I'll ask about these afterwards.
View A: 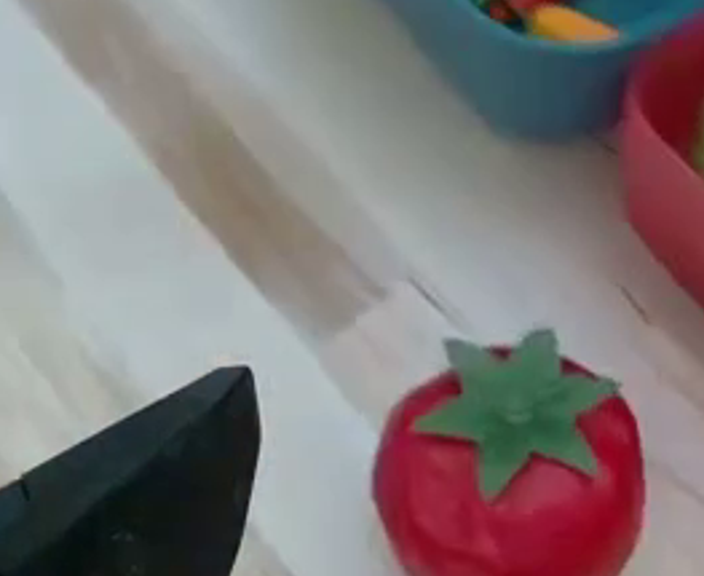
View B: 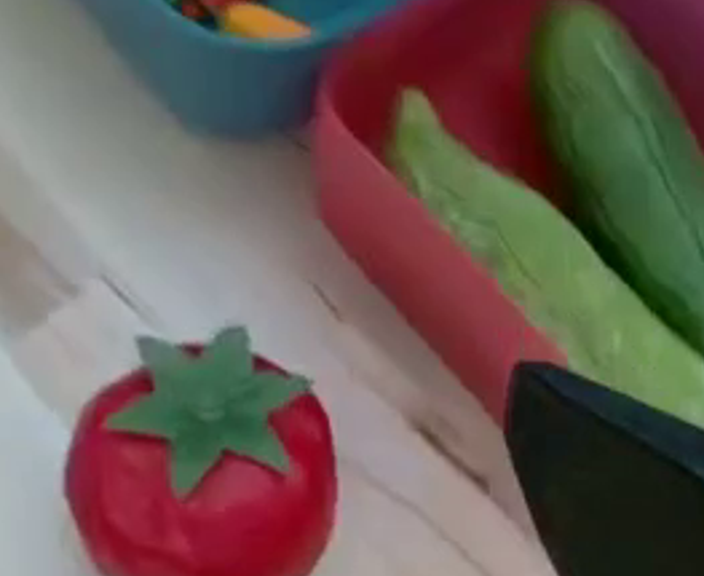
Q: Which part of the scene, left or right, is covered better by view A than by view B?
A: left
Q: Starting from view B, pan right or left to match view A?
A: left
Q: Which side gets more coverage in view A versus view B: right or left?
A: left
